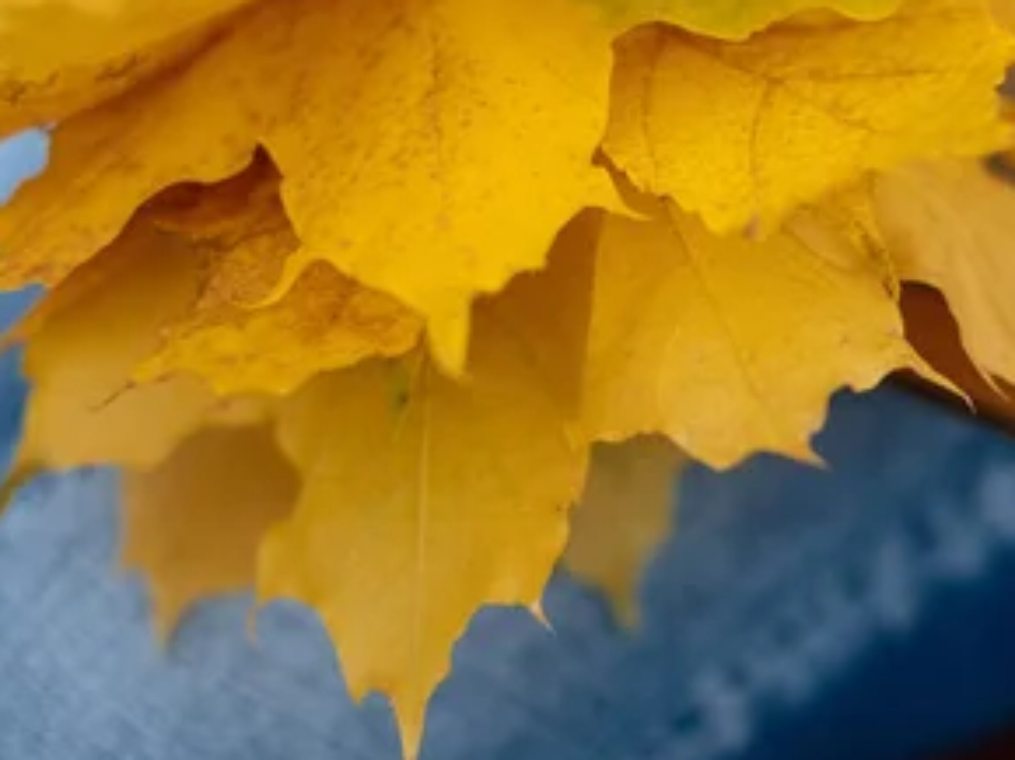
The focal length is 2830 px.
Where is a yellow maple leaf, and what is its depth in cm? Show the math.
Pixel: (432, 495)
Edges: (341, 667), (558, 278)
Apparent span = sqrt((558 - 341)^2 + (667 - 278)^2) = 445 px
Real span: about 6.9 cm
Distance from the camera = focal length * real span / apparent span = 2830 * 6.9 / 445 = 43.9 cm
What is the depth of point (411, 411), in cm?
43.8
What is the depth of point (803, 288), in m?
0.426
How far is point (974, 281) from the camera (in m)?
0.446
